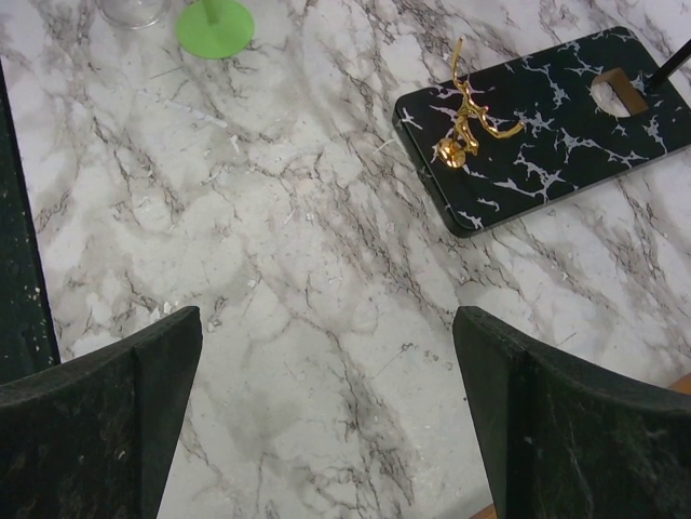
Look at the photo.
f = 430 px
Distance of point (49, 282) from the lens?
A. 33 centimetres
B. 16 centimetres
A
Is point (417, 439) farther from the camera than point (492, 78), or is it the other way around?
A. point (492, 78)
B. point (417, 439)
A
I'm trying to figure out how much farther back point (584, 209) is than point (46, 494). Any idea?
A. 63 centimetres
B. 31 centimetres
B
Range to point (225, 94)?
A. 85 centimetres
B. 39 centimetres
B
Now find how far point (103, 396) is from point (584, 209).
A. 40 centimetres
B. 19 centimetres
A
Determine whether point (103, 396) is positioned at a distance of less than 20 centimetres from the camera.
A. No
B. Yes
B
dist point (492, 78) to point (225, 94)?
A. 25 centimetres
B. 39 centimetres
A
